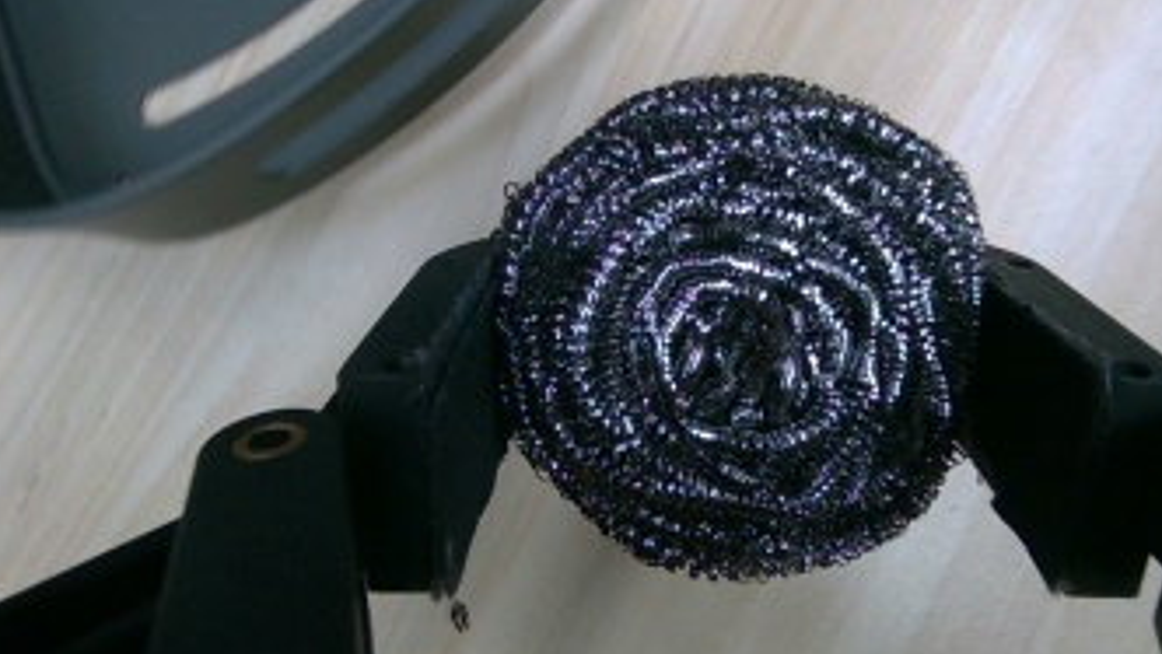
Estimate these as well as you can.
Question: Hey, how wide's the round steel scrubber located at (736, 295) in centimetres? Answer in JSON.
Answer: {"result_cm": 5.3}

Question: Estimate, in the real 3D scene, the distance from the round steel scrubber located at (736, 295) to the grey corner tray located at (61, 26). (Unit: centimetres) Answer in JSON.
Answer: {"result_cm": 17.0}

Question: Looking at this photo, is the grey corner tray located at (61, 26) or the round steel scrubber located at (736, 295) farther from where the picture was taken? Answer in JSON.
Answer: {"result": "grey corner tray"}

